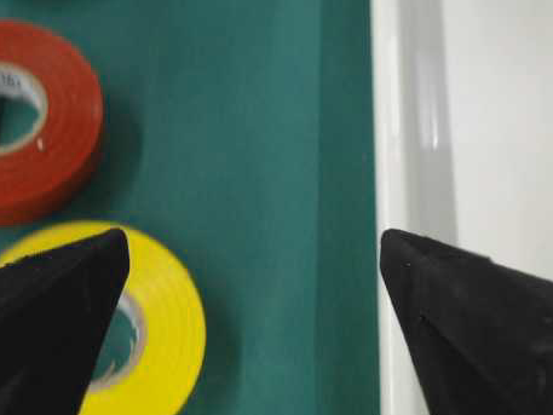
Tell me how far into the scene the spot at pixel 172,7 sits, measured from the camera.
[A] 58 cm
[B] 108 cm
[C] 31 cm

C

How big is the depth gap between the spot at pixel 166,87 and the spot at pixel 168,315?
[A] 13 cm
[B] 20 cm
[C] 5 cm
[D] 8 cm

C

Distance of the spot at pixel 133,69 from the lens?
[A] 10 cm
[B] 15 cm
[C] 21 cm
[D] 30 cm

D

